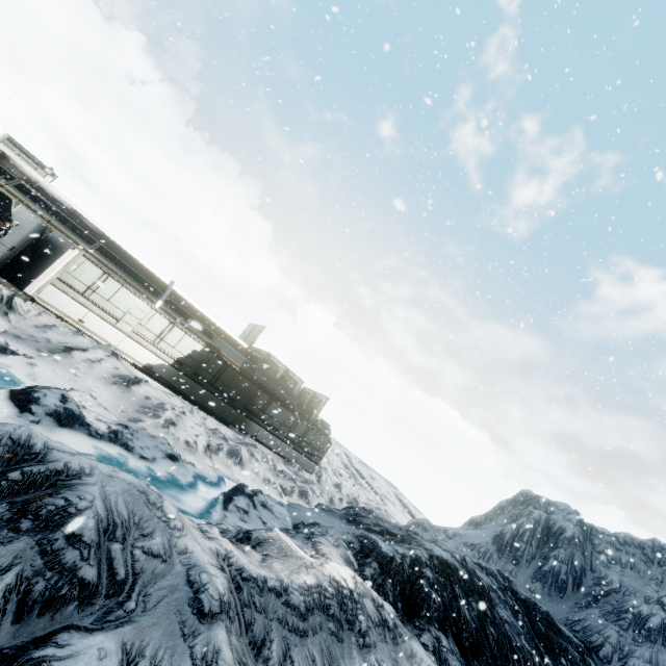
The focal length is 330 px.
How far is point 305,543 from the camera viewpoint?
27.6 feet

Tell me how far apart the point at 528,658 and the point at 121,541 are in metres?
16.4

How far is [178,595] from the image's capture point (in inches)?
119

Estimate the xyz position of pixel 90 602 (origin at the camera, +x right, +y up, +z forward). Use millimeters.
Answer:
(-1900, -2103, 2604)

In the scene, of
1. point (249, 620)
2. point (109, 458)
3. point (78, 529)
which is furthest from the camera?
point (109, 458)

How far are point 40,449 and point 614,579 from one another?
114 feet

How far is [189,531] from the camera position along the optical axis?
3.96m

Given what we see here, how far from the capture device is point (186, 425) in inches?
521

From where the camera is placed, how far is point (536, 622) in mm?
16656

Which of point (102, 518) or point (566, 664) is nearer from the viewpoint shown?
point (102, 518)

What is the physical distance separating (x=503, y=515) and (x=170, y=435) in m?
32.5

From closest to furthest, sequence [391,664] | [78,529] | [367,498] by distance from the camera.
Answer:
[78,529]
[391,664]
[367,498]

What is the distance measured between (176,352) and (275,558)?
47.1 feet

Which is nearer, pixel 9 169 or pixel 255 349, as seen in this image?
pixel 9 169

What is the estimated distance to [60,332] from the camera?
12.8 meters

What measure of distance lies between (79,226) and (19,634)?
18.0m

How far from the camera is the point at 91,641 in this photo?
2.28 m

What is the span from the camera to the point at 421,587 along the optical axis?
1019cm

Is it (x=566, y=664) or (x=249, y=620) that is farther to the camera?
(x=566, y=664)

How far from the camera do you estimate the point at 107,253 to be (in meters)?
19.8

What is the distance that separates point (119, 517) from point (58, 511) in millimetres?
529

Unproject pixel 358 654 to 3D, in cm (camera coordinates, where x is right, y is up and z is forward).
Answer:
(35, -438, 454)

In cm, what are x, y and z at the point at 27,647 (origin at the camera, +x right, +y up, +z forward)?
(-195, -201, 213)
